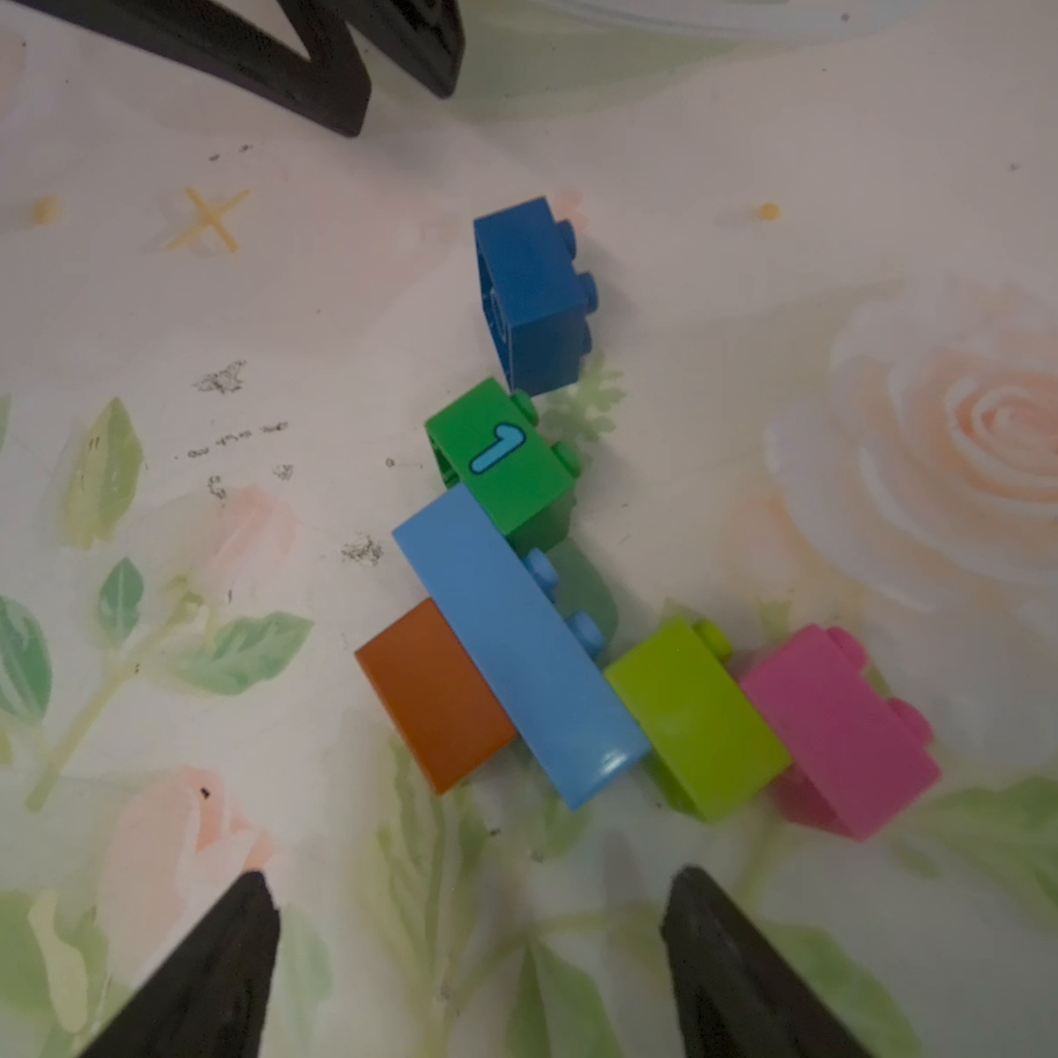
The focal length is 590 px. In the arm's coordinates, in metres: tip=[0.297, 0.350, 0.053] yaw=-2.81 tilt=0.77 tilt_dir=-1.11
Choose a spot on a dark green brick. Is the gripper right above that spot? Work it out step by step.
Dark green brick: at (502, 459)
Going straight down, the gripper lands at: (496, 849)
Error right in the picture ~ 0.003 m
Error up in the picture ~ 0.077 m
Picture right, in the arm's axes = (cos(yaw), sin(yaw)) = (cos(-2.81), sin(-2.81)) = (-0.946, -0.326)
Picture up, in the arm's axes = (-sin(yaw), cos(yaw)) = (0.326, -0.946)
Move = error right * picture right + error up * picture up = 0.003 * (-0.946, -0.326) + 0.077 * (0.326, -0.946) = (0.022, -0.074) m
New position = tip + move = (0.297, 0.350) + (0.022, -0.074) = (0.319, 0.276) m
Distance to move = sqrt(0.022**2 + (-0.074)**2) = 0.077 m
Lined up (within 0.02 m)? 0.077 >= 0.02, so no
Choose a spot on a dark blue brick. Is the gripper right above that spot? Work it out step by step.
Dark blue brick: at (535, 292)
Going straight down, the gripper lands at: (496, 849)
Error right in the picture ~ 0.012 m
Error up in the picture ~ 0.118 m
Picture right, in the arm's axes = (cos(yaw), sin(yaw)) = (cos(-2.81), sin(-2.81)) = (-0.946, -0.326)
Picture up, in the arm's axes = (-sin(yaw), cos(yaw)) = (0.326, -0.946)
Move = error right * picture right + error up * picture up = 0.012 * (-0.946, -0.326) + 0.118 * (0.326, -0.946) = (0.027, -0.116) m
New position = tip + move = (0.297, 0.350) + (0.027, -0.116) = (0.324, 0.234) m
Distance to move = sqrt(0.027**2 + (-0.116)**2) = 0.119 m
Lined up (within 0.02 m)? 0.119 >= 0.02, so no
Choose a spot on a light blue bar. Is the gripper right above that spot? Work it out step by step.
Light blue bar: at (554, 695)
Going straight down, the gripper lands at: (496, 849)
Error right in the picture ~ 0.013 m
Error up in the picture ~ 0.029 m
Picture right, in the arm's axes = (cos(yaw), sin(yaw)) = (cos(-2.81), sin(-2.81)) = (-0.946, -0.326)
Picture up, in the arm's axes = (-sin(yaw), cos(yaw)) = (0.326, -0.946)
Move = error right * picture right + error up * picture up = 0.013 * (-0.946, -0.326) + 0.029 * (0.326, -0.946) = (-0.003, -0.032) m
New position = tip + move = (0.297, 0.350) + (-0.003, -0.032) = (0.294, 0.318) m
Distance to move = sqrt((-0.003)**2 + (-0.032)**2) = 0.032 m
Lined up (within 0.02 m)? 0.032 >= 0.02, so no
